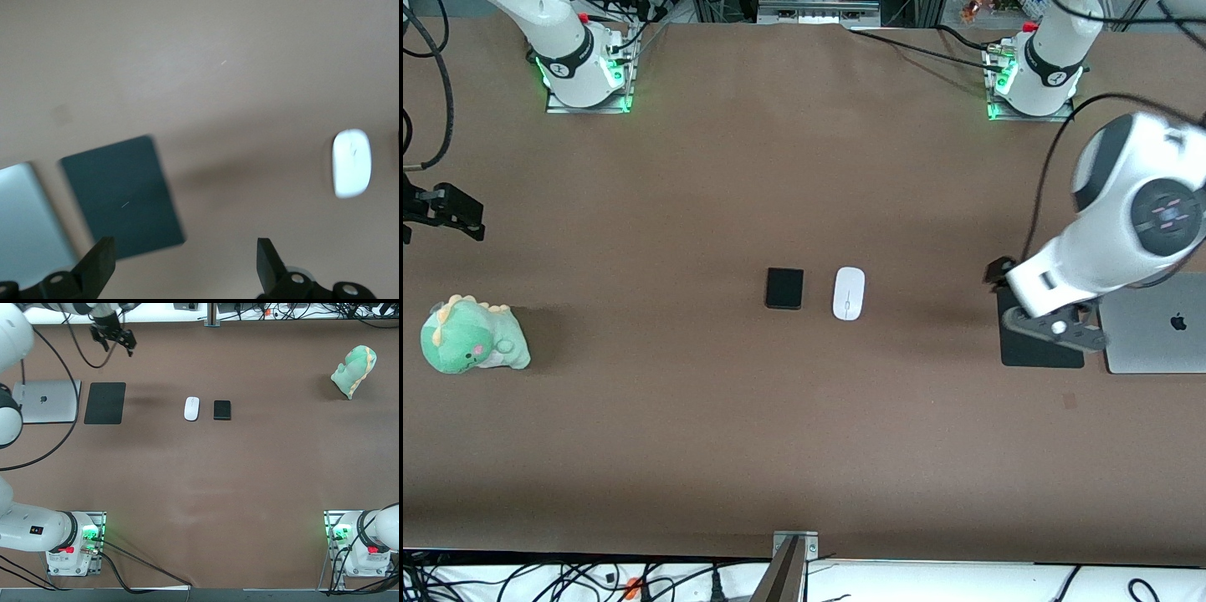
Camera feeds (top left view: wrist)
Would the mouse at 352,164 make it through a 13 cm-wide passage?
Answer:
Yes
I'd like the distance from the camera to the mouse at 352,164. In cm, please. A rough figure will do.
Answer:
40 cm, roughly.
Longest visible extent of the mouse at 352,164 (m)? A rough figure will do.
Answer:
It comes to about 0.12 m.
